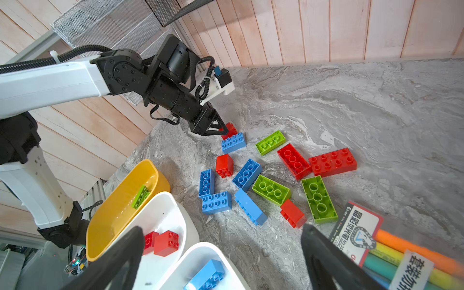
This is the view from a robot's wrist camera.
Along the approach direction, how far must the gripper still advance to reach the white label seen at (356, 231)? 8.0 centimetres
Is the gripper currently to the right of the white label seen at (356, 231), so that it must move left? no
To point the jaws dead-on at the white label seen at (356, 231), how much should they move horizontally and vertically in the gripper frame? right by 18.4 centimetres, down by 11.0 centimetres
